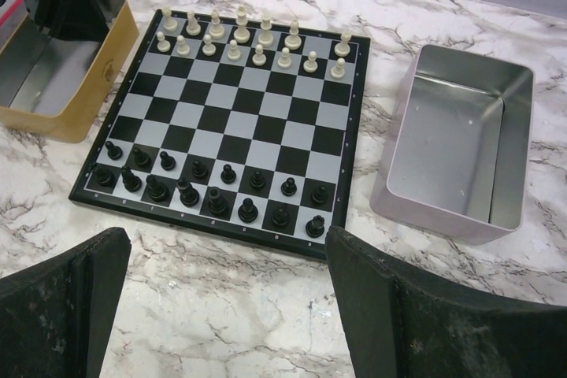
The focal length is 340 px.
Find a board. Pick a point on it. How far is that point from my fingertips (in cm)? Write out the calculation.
Where the fingertips would meet: pixel (225, 234), depth ≈ 14.9 cm
Board: pixel (264, 118), depth ≈ 38.0 cm
Ahead = object depth − fingertip depth = 38.0 − 14.9 = 23.1 cm
Right of the fingertips ≈ 3.5 cm
Down from the fingertips ≈ -9.9 cm
Straight-line distance = √(ahead² + right² + down²) = √(23.1² + 3.5² + (-9.9)²) = 25.4 cm
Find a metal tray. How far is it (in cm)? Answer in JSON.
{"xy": [450, 183], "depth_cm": 35.5}
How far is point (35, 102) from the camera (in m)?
0.425
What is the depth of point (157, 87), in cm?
40.6
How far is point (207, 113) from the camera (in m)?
0.387
